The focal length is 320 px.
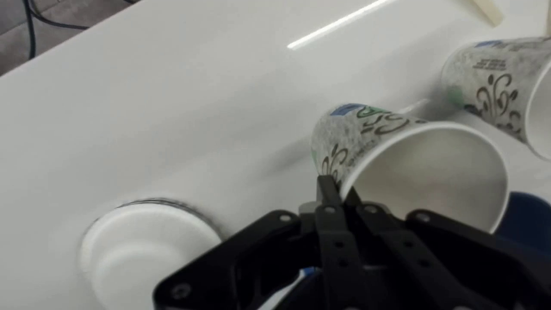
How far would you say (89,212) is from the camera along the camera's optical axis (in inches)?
12.35

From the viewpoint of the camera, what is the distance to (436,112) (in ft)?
1.047

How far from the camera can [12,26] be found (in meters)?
1.017

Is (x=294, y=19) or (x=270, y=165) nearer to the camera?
(x=294, y=19)

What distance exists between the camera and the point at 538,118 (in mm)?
231

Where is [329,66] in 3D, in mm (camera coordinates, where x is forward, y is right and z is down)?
(286, 48, -82)

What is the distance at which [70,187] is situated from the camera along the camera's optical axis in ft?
0.988

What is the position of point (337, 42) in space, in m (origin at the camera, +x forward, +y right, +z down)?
(0.279, 0.053, -0.100)

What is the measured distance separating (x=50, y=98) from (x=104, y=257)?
149 millimetres

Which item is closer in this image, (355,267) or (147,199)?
(355,267)

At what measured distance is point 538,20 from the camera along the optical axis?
29.3cm

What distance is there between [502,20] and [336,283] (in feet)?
1.056

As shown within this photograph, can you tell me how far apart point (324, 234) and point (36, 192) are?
1.022 feet

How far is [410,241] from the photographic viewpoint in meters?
0.099

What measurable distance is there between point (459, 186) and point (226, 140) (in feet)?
0.649

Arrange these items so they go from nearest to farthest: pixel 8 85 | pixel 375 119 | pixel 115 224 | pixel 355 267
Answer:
pixel 355 267 < pixel 375 119 < pixel 8 85 < pixel 115 224

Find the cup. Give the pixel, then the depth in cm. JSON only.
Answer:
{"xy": [366, 129], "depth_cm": 16.5}

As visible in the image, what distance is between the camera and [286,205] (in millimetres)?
340
